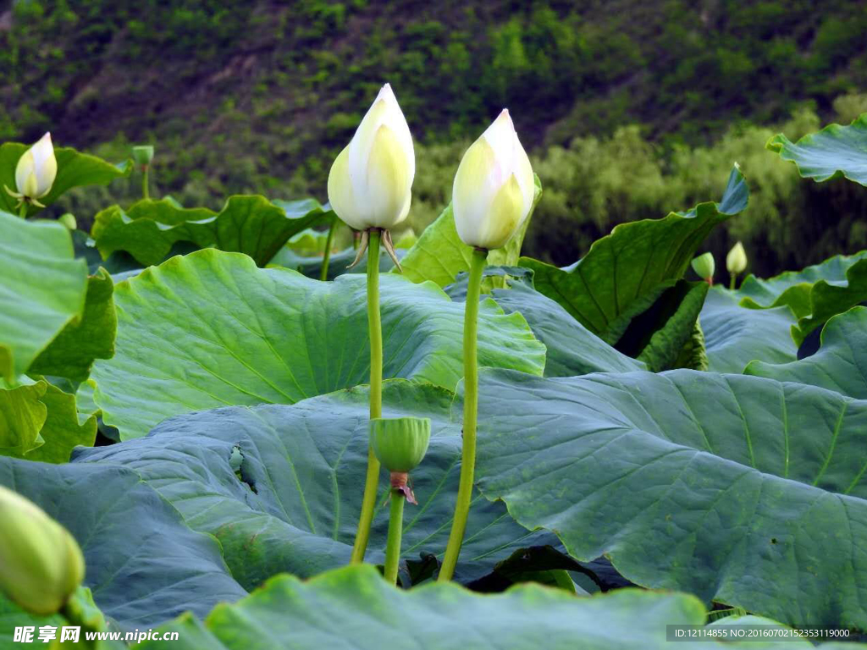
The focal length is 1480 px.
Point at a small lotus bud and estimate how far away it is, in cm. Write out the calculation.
Pixel: (374, 168)
Edges: (361, 228), (390, 86)
Size in pixels = sqrt((390 - 361)^2 + (228 - 86)^2) = 145 px
Physical size ≈ 10.0 cm
Depth = focal length * physical size / size in pixels = 1480 * 10.0 / 145 = 102.1 cm
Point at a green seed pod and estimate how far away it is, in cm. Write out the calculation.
Pixel: (400, 441)
Edges: (372, 444), (430, 438)
Size in pixels = sqrt((430 - 372)^2 + (444 - 438)^2) = 58 px
Physical size ≈ 3.7 cm
Depth = focal length * physical size / size in pixels = 1480 * 3.7 / 58 = 94.4 cm
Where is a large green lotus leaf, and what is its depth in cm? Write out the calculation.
Pixel: (311, 483)
Edges: (74, 459), (553, 539)
Size in pixels = sqrt((553 - 74)^2 + (539 - 459)^2) = 486 px
Physical size ≈ 39.2 cm
Depth = focal length * physical size / size in pixels = 1480 * 39.2 / 486 = 119.4 cm
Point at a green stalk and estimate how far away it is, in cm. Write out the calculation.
Pixel: (374, 399)
Edges: (361, 561), (377, 228)
Size in pixels = sqrt((377 - 361)^2 + (561 - 228)^2) = 333 px
Physical size ≈ 23.1 cm
Depth = focal length * physical size / size in pixels = 1480 * 23.1 / 333 = 102.7 cm
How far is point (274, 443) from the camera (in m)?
1.226
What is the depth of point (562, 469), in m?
1.079
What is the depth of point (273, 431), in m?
1.237
